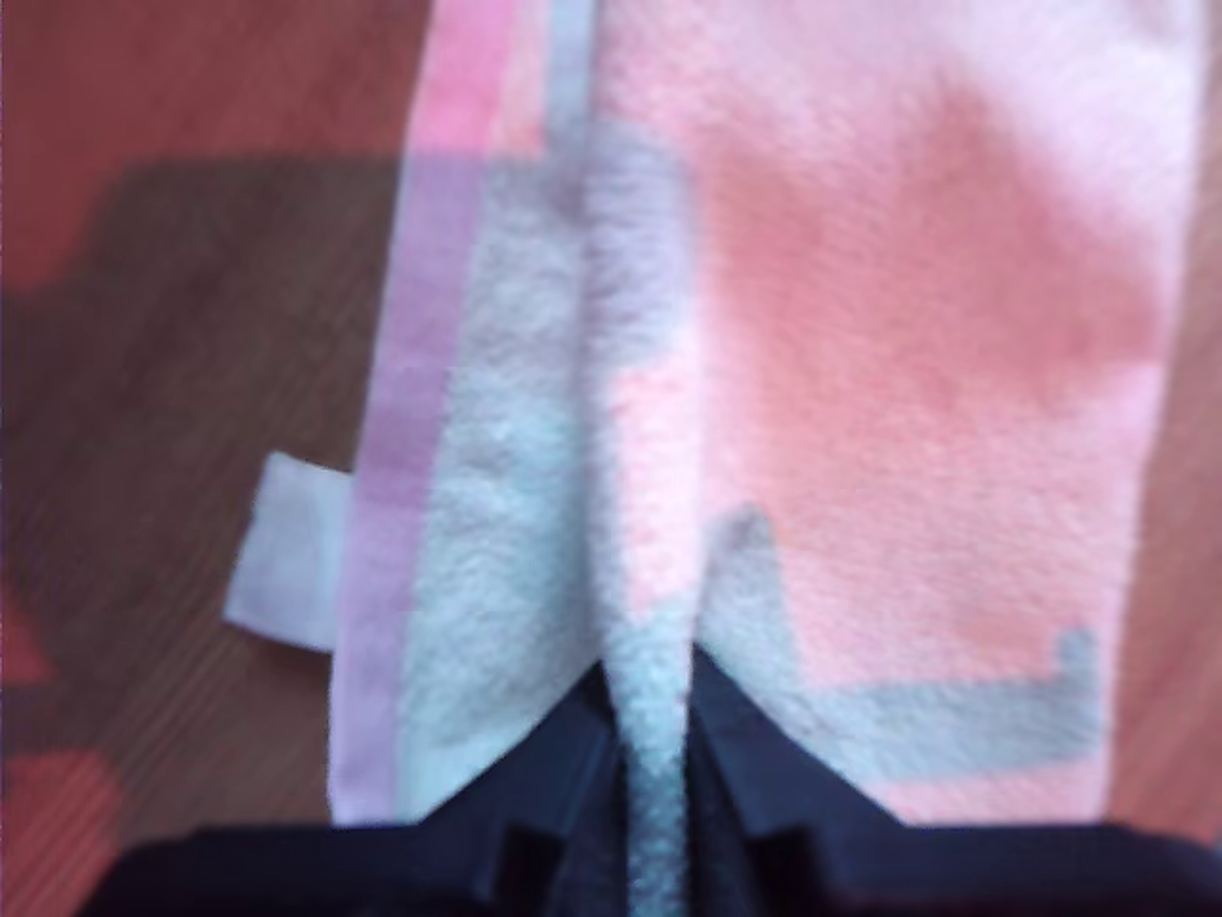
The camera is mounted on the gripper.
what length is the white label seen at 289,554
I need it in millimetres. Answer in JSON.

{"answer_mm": 30}

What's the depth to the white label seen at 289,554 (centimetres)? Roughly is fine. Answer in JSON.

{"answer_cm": 15}

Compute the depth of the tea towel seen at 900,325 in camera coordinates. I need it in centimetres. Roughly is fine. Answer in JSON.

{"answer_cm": 16}

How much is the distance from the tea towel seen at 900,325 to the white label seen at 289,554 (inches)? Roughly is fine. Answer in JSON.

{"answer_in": 5}

